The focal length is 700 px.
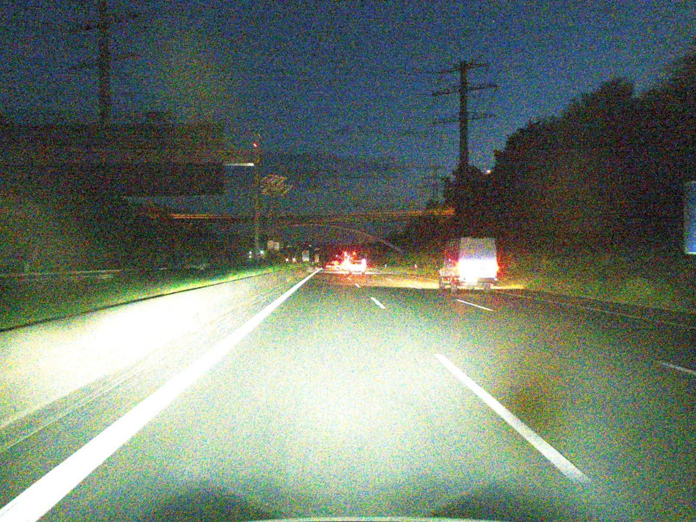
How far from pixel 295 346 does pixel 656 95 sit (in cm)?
4588

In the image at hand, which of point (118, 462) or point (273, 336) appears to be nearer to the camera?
point (118, 462)

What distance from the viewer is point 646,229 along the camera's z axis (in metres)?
39.1

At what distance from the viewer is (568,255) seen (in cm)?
5320

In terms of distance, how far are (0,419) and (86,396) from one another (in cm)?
164

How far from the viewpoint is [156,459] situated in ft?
17.5

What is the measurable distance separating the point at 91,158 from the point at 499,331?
3271 cm

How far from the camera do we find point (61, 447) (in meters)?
5.63

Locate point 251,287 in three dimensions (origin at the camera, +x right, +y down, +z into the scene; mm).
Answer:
(-3787, 994, 27593)

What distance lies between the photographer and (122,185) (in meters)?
43.0

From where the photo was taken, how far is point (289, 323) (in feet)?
55.0

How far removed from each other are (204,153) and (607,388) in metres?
35.8

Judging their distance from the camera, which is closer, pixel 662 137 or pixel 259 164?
pixel 259 164

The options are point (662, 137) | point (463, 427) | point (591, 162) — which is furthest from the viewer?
point (591, 162)

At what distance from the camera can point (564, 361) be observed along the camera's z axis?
427 inches

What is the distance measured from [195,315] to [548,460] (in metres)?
11.6

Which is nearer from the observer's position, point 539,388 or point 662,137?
point 539,388

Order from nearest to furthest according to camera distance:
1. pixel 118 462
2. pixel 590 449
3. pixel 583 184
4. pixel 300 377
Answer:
pixel 118 462
pixel 590 449
pixel 300 377
pixel 583 184

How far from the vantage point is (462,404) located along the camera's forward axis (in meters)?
7.49

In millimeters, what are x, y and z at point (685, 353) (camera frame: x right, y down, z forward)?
(5827, 1512, 12126)

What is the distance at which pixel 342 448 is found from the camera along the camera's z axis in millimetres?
5620

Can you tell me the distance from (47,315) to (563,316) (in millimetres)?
15334

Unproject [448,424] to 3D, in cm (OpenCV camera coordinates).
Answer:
(94, 145, 654)
